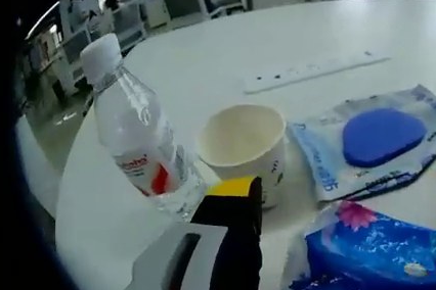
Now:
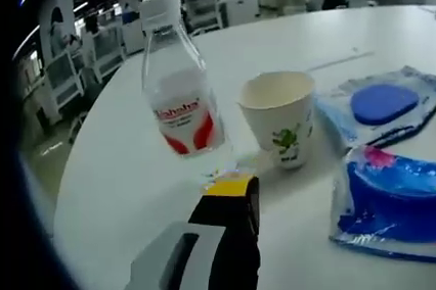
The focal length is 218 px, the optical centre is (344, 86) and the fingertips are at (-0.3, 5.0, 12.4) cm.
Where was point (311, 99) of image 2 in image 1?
[283, 142]
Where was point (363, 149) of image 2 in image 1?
[338, 206]
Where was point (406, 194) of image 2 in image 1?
[376, 271]
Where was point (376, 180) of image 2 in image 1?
[342, 248]
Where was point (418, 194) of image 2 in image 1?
[389, 274]
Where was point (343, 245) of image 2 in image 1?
out of view
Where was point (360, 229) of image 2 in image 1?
out of view
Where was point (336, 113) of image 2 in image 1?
[320, 148]
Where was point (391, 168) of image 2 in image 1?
[367, 232]
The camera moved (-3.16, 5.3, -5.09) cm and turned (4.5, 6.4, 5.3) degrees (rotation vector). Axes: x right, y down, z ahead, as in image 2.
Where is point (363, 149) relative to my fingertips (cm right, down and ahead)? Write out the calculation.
Same point in image 1: (338, 206)
Lens distortion: too large to triangulate
Depth by eye ≈ 20.3 cm
Right of the camera ≈ 1.8 cm
Down from the camera ≈ 6.1 cm
From the fingertips = (right, down, depth) − fingertips = (1.8, 6.1, 20.3) − (-0.3, 5.0, 12.4) = (2.1, 1.1, 7.9) cm
Is that point where the fingertips would close? no
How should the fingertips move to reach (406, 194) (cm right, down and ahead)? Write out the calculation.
Same point in image 1: (376, 271)
Lens distortion: too large to triangulate
Depth by eye ≈ 15.1 cm
Right of the camera ≈ 4.9 cm
Down from the camera ≈ 8.5 cm
From the fingertips = (right, down, depth) − fingertips = (4.9, 8.5, 15.1) − (-0.3, 5.0, 12.4) = (5.2, 3.5, 2.7) cm
Is that point where the fingertips would close? no
